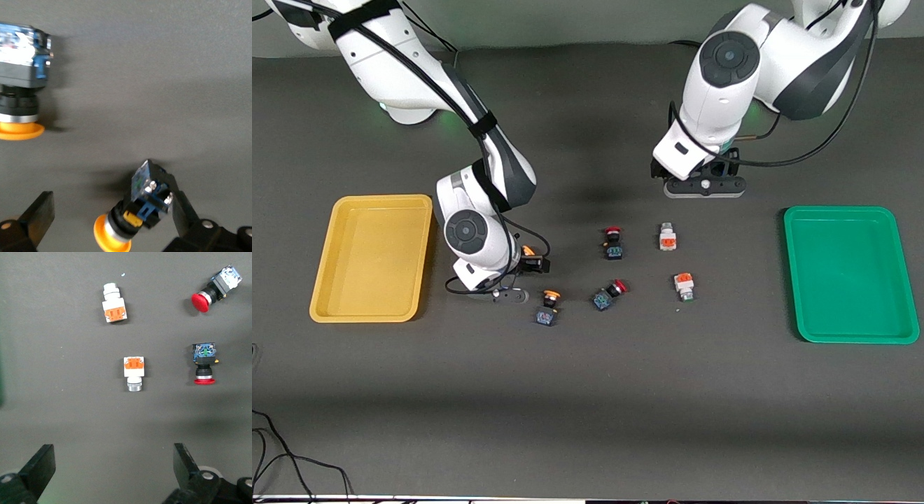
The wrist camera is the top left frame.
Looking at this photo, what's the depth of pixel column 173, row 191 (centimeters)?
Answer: approx. 14.7 centimeters
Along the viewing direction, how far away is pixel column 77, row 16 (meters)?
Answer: approx. 0.145 meters
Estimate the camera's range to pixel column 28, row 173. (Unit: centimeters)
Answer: approx. 18.4 centimeters
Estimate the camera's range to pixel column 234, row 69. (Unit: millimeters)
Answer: approx. 154 millimeters
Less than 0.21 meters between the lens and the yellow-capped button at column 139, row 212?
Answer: yes
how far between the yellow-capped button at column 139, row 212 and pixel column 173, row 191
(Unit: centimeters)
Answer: approx. 3.1 centimeters
